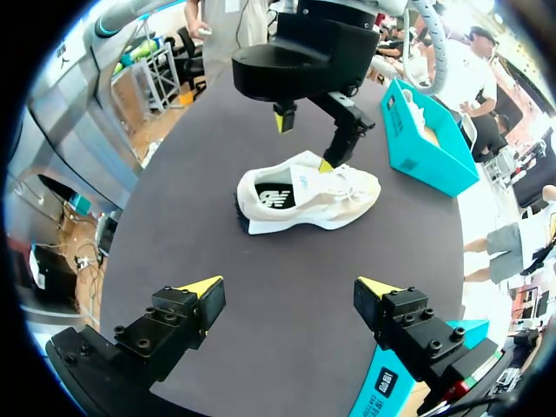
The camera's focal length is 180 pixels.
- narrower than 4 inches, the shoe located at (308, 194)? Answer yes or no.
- no
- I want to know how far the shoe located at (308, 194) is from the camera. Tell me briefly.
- Measured from the camera, the shoe located at (308, 194) is 11.3 inches away.
